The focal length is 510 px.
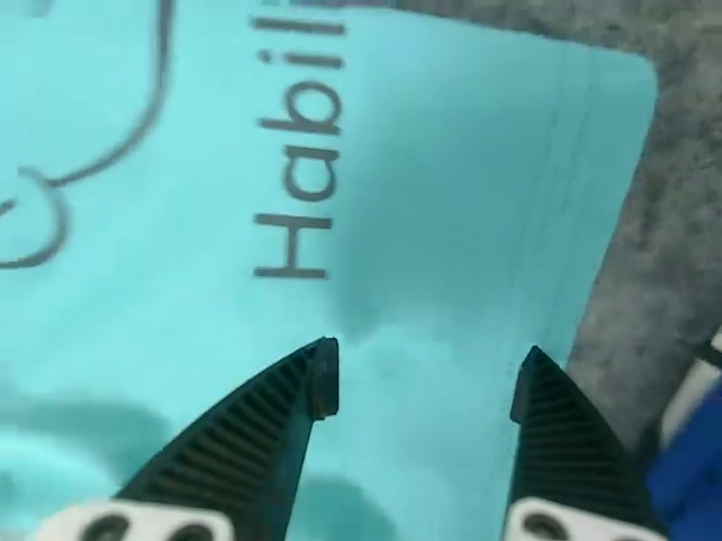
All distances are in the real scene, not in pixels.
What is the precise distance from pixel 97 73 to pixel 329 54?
0.052 meters

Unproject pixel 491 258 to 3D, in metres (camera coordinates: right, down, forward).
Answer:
(0.030, -0.003, 0.126)

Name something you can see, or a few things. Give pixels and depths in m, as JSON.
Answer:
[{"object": "teal cloth", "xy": [429, 170], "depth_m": 0.120}]

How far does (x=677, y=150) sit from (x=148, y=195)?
12.7 cm

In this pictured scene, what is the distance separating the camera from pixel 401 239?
4.93 inches

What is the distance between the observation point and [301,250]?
12.6cm

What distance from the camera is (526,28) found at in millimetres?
115

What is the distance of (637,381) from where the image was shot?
0.143 m

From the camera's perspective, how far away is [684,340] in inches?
5.45

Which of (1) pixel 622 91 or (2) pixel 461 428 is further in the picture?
(2) pixel 461 428

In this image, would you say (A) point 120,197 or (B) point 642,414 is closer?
(A) point 120,197

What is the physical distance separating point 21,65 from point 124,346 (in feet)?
0.231

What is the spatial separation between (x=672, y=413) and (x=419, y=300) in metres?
0.079

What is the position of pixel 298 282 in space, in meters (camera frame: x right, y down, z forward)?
(-0.019, 0.003, 0.129)

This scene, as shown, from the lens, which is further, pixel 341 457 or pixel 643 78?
pixel 341 457

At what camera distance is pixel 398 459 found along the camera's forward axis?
149 millimetres

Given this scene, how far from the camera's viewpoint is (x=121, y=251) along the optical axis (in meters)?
0.126

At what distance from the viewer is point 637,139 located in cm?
12.0
